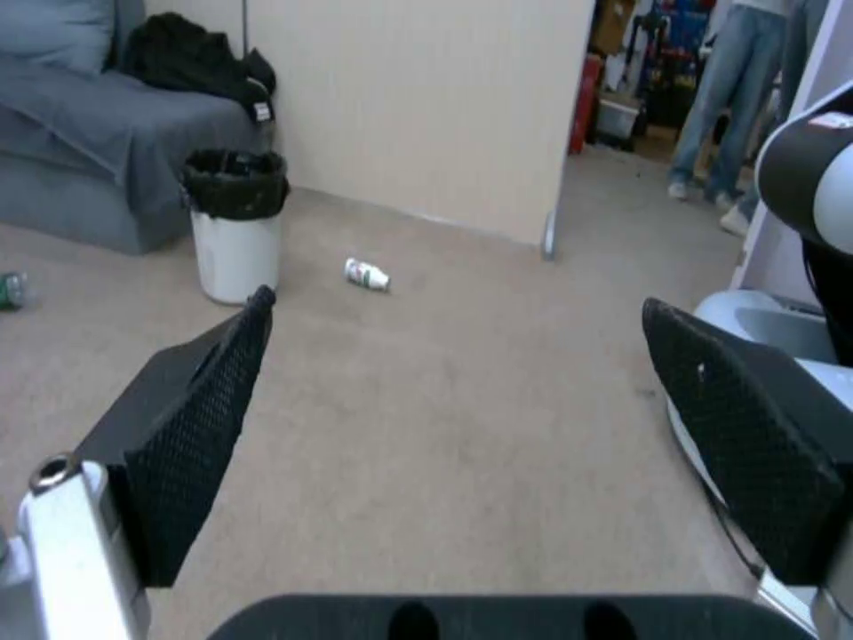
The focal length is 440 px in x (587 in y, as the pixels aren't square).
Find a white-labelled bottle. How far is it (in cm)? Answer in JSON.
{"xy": [366, 275], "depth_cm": 129.3}
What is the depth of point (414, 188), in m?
1.850
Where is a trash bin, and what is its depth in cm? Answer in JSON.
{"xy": [236, 223], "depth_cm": 104.3}
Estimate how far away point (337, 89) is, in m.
1.772
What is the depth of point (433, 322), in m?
1.217
